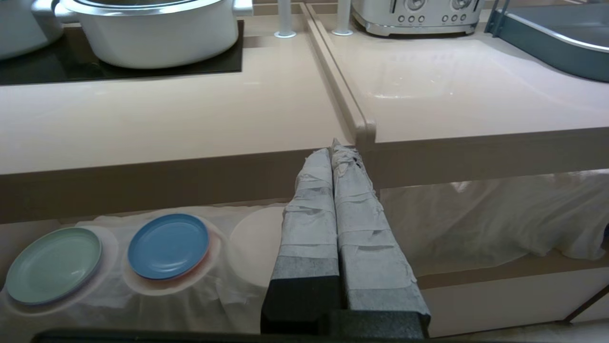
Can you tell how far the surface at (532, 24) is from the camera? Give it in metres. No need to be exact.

Roughly 0.66 metres.

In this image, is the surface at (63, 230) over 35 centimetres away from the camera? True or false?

true

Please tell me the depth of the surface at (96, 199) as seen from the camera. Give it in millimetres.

Around 422 millimetres.

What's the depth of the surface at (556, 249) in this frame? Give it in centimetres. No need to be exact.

Looks like 84 centimetres.

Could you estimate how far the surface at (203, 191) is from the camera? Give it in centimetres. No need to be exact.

It's roughly 44 centimetres from the lens.

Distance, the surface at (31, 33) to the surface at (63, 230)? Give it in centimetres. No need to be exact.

Straight line: 47 centimetres.

